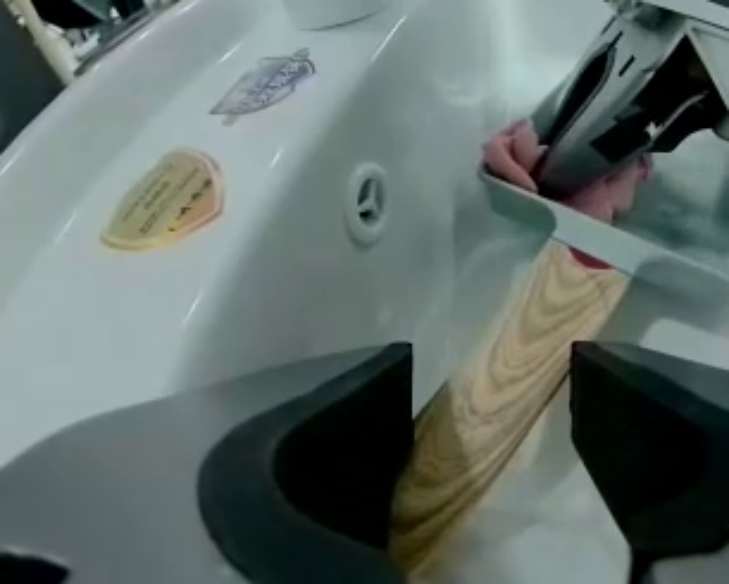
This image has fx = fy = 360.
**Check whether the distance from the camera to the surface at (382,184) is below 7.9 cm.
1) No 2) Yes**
1

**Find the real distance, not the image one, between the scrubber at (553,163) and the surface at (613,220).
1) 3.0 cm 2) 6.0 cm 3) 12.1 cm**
2

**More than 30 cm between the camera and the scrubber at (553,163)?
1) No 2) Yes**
1

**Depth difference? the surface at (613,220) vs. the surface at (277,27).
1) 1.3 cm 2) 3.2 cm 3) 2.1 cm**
2

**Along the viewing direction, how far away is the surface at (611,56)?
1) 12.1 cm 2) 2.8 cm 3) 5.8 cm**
1

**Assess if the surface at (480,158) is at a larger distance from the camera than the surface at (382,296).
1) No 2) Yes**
2

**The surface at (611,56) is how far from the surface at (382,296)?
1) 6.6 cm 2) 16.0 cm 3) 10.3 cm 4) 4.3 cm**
2

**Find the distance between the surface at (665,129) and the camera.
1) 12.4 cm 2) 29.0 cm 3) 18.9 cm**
1

